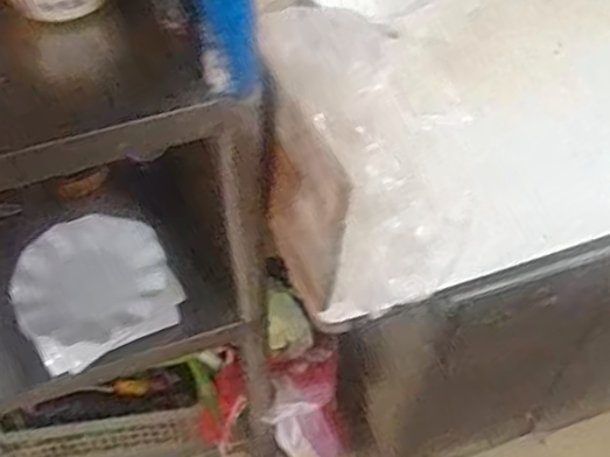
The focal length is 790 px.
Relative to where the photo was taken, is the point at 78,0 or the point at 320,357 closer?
the point at 78,0

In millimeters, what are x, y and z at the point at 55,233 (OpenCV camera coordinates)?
(-360, 8, 1128)

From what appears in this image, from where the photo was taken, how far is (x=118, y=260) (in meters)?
1.12

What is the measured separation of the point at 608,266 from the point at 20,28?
0.78 meters

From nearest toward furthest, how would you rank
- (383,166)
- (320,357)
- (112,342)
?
(383,166), (112,342), (320,357)

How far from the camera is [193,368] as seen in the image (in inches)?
54.65

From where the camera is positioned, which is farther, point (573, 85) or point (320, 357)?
point (320, 357)

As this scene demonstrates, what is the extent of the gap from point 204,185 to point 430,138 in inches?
13.45

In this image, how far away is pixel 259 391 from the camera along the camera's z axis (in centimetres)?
140.6

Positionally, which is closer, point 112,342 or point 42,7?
point 42,7

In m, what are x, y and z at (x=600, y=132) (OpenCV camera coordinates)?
(0.389, -0.127, 1.070)

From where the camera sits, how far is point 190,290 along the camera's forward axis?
1126 mm

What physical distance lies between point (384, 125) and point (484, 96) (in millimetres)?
230

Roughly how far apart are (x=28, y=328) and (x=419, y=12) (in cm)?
71.4

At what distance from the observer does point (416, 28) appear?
3.801 ft

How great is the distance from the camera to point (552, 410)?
1.49 m

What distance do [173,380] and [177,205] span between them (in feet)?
1.45

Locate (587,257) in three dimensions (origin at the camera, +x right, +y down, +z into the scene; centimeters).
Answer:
(33.7, 3.4, 96.9)

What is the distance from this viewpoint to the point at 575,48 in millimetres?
1169

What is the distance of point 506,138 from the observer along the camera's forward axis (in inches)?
40.68

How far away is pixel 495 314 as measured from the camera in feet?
3.93

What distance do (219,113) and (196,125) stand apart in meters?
0.03

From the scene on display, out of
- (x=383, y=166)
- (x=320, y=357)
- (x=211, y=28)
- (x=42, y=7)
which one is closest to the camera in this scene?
(x=211, y=28)
